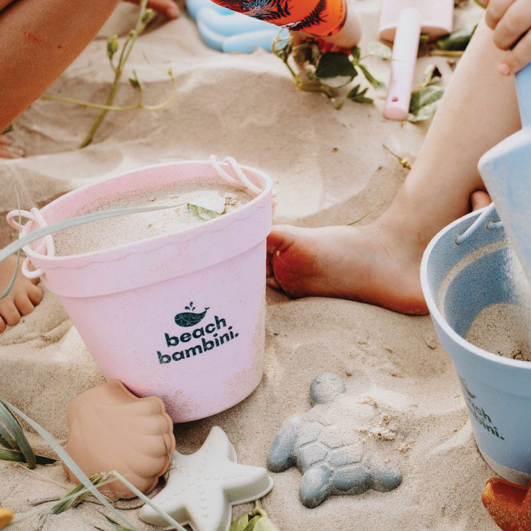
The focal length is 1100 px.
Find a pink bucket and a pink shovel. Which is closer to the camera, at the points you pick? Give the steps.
Pink bucket: pixel (162, 290), depth ~ 62.2 cm
Pink shovel: pixel (411, 18), depth ~ 97.5 cm
Compare the depths: 62.2 < 97.5
Closer to the camera: pink bucket
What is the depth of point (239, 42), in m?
0.991
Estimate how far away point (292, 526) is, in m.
0.625
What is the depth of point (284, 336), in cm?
74.2
